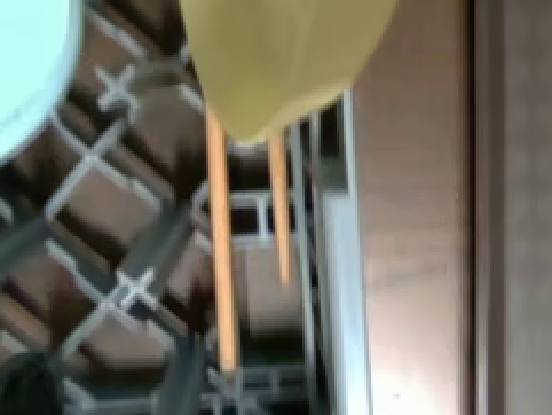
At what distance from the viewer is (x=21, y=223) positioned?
0.26m

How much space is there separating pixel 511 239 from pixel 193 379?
131mm

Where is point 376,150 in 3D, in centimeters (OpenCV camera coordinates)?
(3.9, -2.2, 28.3)

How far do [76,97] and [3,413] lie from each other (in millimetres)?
203

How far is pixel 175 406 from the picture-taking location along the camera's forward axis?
24.4 cm

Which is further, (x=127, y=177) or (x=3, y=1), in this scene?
(x=127, y=177)

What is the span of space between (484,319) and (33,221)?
0.569ft

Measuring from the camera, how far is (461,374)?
0.995ft

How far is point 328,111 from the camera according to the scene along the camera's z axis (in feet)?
0.66

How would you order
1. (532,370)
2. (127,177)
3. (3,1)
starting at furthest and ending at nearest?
(532,370)
(127,177)
(3,1)

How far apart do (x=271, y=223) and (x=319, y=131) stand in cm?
8.1

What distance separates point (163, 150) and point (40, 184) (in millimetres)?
48

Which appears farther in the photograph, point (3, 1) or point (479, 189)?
point (479, 189)

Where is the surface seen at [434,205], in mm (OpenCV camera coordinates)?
(62, -1, 288)

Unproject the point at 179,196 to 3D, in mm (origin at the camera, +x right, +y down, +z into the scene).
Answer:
(-35, -5, 284)

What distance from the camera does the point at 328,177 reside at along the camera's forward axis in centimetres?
19.0

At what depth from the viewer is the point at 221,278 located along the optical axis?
272 mm

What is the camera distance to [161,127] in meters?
0.28

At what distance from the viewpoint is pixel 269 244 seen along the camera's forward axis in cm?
28.2

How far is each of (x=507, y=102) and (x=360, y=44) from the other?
6.49 inches

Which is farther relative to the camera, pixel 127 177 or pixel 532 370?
pixel 532 370

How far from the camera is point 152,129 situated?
27.8 cm

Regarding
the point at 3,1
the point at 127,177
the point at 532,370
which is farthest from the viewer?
the point at 532,370
